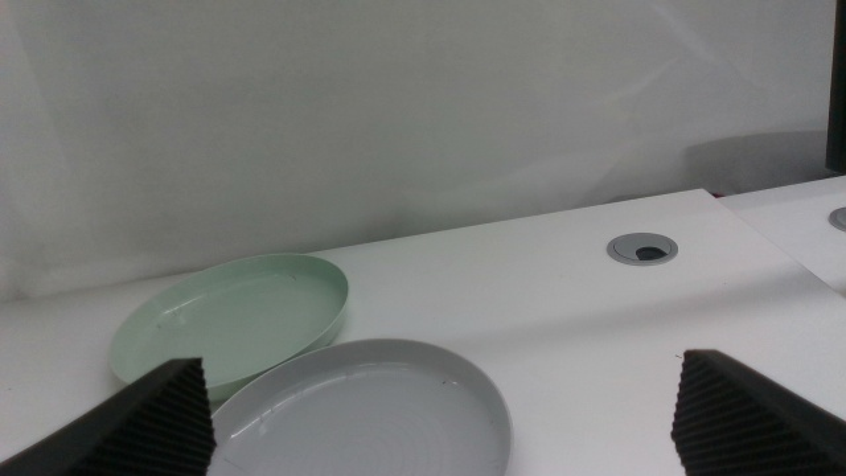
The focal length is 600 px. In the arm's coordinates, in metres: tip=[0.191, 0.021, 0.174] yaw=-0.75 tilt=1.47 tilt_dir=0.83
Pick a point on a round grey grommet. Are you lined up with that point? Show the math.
Round grey grommet: pixel (647, 249)
Spot straight below the gripper: below the picture
Offset right in the picture ~ 0.170 m
Offset up in the picture ~ 0.373 m
Picture right, in the arm's axes = (cos(yaw), sin(yaw)) = (cos(-0.75), sin(-0.75)) = (0.732, -0.682)
Picture up, in the arm's axes = (-sin(yaw), cos(yaw)) = (0.682, 0.732)
Move = offset right * picture right + offset up * picture up = 0.170 * (0.732, -0.682) + 0.373 * (0.682, 0.732) = (0.379, 0.157) m
Target = tip + move = (0.191, 0.021) + (0.379, 0.157) = (0.570, 0.178) m
Distance to move = sqrt(0.379**2 + 0.157**2) = 0.410 m
Lined up (within 0.02 m)? 0.410 >= 0.02, so no
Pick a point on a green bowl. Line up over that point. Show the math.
Green bowl: pixel (231, 324)
Spot straight below the gripper: below the picture
Offset right in the picture ~ -0.189 m
Offset up in the picture ~ 0.329 m
Picture right, in the arm's axes = (cos(yaw), sin(yaw)) = (cos(-0.75), sin(-0.75)) = (0.732, -0.682)
Picture up, in the arm's axes = (-sin(yaw), cos(yaw)) = (0.682, 0.732)
Move = offset right * picture right + offset up * picture up = -0.189 * (0.732, -0.682) + 0.329 * (0.682, 0.732) = (0.086, 0.370) m
Target = tip + move = (0.191, 0.021) + (0.086, 0.370) = (0.277, 0.391) m
Distance to move = sqrt(0.086**2 + 0.370**2) = 0.380 m
Lined up before the move (within 0.02 m)? 0.380 >= 0.02, so no
